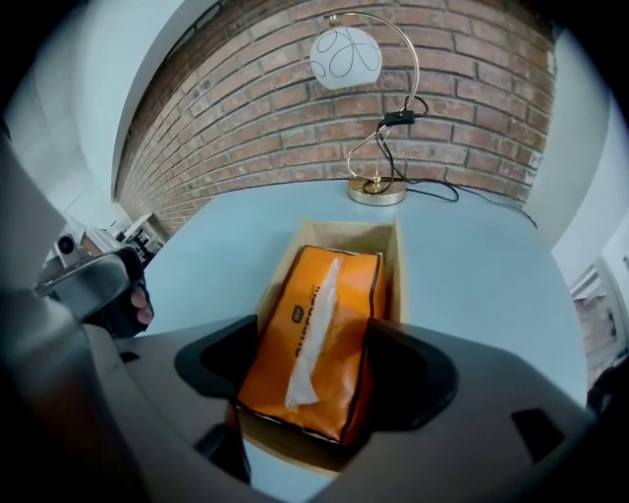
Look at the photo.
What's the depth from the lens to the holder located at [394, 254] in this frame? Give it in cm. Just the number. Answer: 15
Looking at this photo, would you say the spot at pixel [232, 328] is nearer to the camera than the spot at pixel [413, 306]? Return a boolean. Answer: True
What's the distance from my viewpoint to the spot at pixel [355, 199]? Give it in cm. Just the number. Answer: 35
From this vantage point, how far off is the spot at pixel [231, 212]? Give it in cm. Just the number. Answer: 47
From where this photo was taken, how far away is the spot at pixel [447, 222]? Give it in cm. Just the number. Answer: 25
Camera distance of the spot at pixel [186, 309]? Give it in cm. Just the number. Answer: 23
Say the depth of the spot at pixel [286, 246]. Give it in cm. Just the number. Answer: 30
